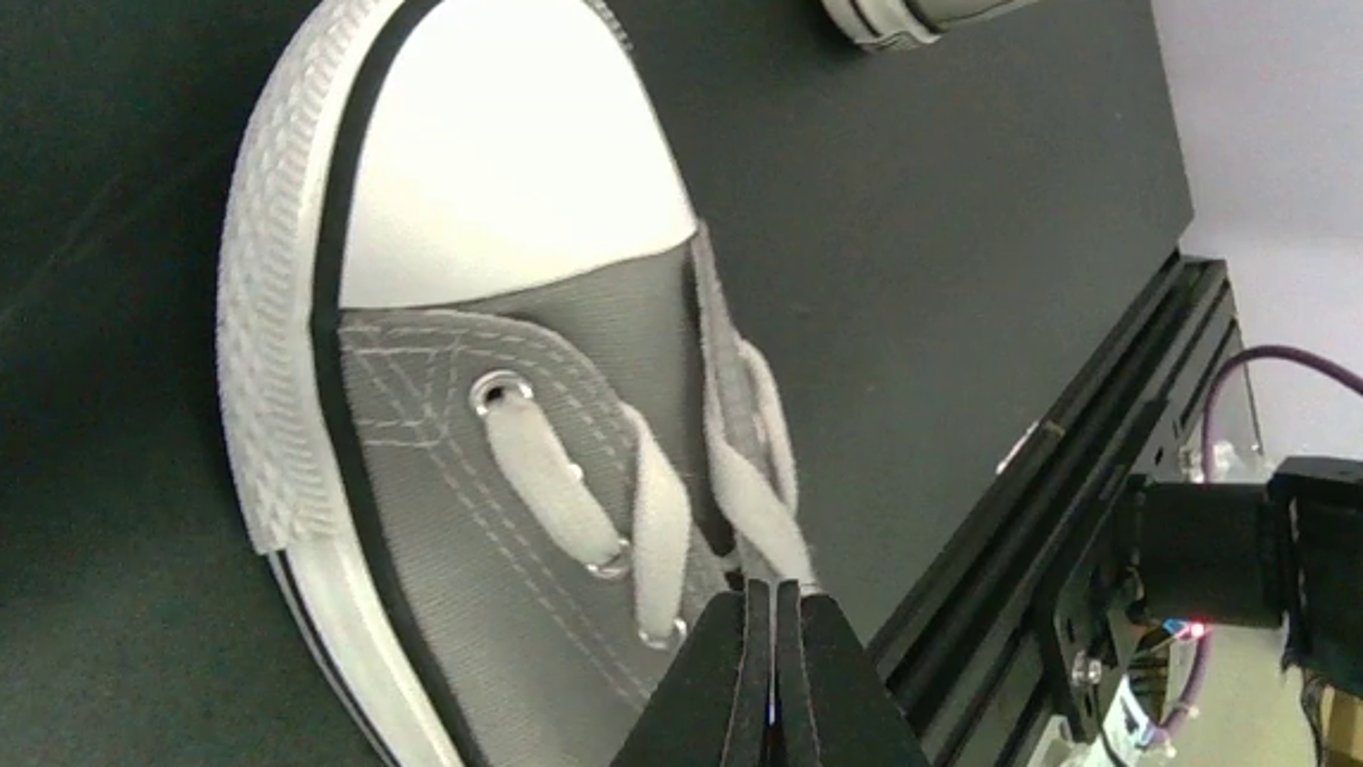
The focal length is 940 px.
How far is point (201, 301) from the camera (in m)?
0.146
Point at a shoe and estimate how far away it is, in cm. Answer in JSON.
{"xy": [506, 429], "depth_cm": 13.8}
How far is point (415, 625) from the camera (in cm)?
14.0
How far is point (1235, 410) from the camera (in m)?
0.629
